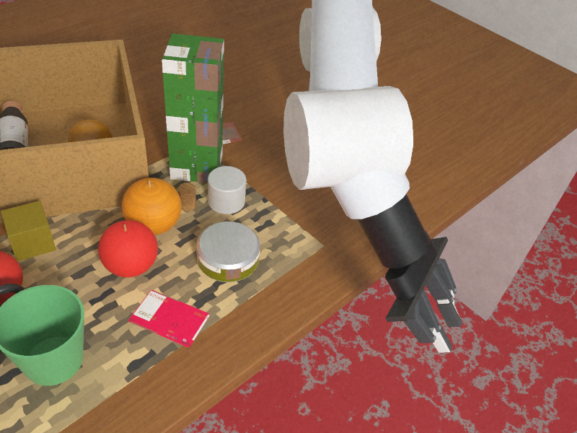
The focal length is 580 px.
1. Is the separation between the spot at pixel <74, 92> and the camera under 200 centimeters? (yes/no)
Yes.
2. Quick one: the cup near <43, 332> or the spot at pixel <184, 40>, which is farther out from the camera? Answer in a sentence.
Of the spot at pixel <184, 40> and the cup near <43, 332>, the one with the larger depth is the spot at pixel <184, 40>.
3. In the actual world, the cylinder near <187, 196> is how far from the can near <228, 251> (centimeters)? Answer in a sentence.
Going straight from the cylinder near <187, 196> to the can near <228, 251> covers 12.2 centimeters.
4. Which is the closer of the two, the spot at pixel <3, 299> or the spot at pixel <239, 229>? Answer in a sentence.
Between the spot at pixel <239, 229> and the spot at pixel <3, 299>, the nearer to the camera turns out to be the spot at pixel <3, 299>.
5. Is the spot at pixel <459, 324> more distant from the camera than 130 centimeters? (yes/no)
No.
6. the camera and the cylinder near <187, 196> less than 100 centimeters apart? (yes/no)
Yes.
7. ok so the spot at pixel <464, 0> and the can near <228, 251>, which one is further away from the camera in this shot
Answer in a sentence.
Of the two, the spot at pixel <464, 0> and the can near <228, 251>, the farther is the spot at pixel <464, 0>.
